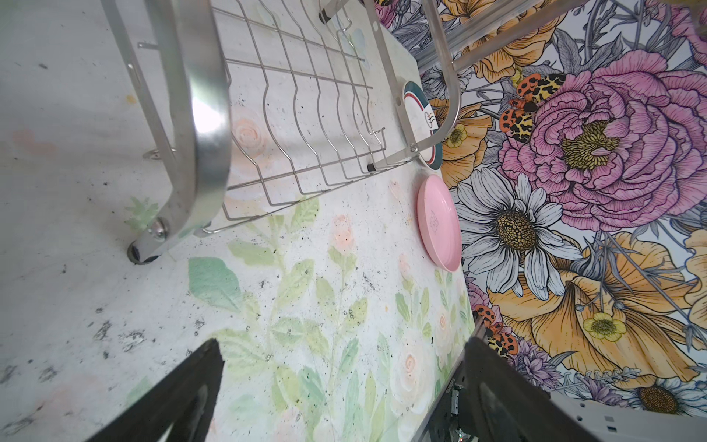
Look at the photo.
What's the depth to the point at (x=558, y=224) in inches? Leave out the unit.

23.5

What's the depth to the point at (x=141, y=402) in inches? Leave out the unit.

2.5

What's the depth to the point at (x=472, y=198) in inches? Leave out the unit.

28.1

